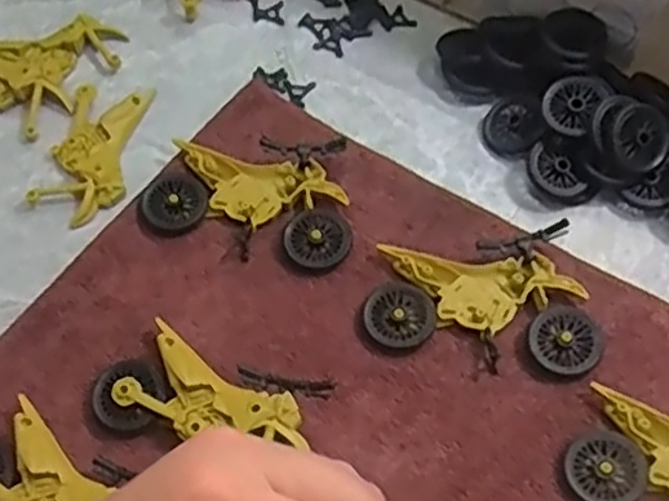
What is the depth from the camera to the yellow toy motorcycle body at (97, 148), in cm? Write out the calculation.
Edge pixels: (137, 91), (70, 228)
True size across the line of sight ≈ 9.1 cm
Apparent size = √((137 − 70)² + (228 − 91)²) = 153 px
Focal length ≈ 790 px
Depth = focal length × true size ÷ apparent size = 790 × 9.1 ÷ 153 = 47.0 cm
